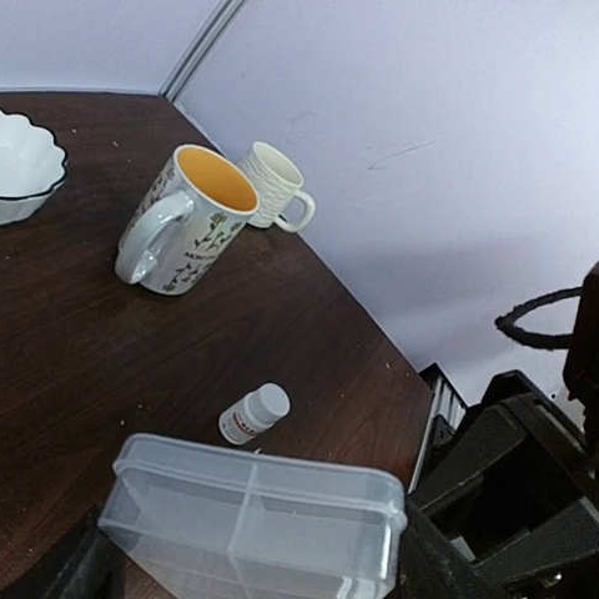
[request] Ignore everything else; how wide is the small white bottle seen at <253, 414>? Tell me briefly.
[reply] 1.2 inches, roughly.
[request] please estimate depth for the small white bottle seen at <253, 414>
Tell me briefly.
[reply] Estimated at 12.6 inches.
